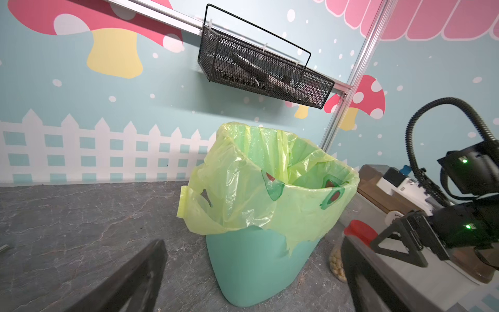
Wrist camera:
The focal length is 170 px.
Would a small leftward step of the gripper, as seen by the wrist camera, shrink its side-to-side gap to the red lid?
No.
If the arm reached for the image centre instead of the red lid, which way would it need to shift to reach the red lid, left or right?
Right.
